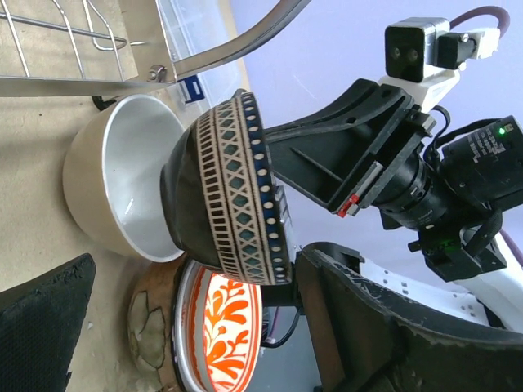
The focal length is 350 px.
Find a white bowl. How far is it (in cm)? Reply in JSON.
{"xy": [119, 151], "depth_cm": 28.2}
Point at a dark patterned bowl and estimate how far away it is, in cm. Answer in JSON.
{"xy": [223, 198], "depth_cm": 16.4}
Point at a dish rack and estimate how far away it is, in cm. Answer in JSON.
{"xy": [149, 71], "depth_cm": 25.5}
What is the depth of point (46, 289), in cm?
10.9
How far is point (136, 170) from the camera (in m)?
0.298
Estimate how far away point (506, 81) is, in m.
0.560
